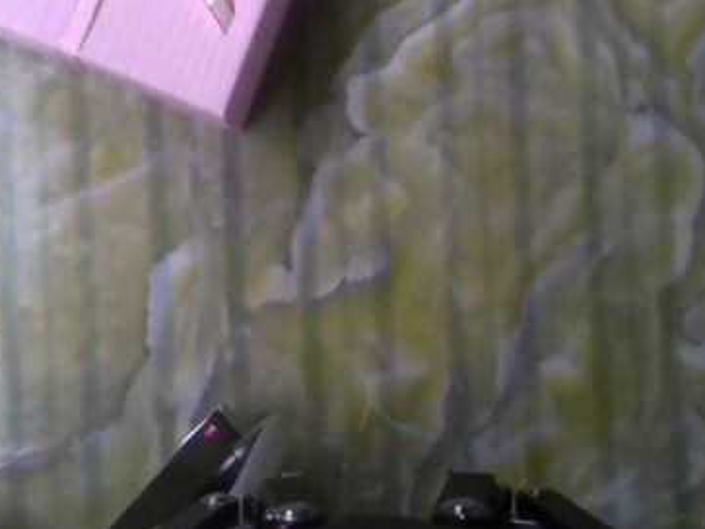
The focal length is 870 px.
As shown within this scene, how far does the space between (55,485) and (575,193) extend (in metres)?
0.325

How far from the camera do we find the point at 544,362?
1.587 ft

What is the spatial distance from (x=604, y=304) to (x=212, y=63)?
0.811 ft

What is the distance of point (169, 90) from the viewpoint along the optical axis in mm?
405

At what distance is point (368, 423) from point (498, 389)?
0.074 m

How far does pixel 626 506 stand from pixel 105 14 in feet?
1.215

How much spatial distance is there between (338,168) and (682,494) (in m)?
0.263

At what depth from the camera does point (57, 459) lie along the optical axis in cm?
48.6

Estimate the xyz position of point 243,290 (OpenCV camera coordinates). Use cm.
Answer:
(-5.9, 1.4, 48.5)

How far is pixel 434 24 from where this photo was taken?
0.483m

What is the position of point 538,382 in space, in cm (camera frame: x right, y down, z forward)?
(10.3, 6.5, 48.4)

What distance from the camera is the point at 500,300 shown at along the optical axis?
484mm

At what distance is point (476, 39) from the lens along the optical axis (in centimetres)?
48.2

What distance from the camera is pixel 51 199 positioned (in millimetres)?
484

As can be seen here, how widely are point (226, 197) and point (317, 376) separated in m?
0.110

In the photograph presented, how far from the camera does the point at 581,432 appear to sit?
48.4cm

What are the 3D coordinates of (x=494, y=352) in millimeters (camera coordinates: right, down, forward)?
(79, 49, 484)

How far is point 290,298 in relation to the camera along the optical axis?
485 millimetres
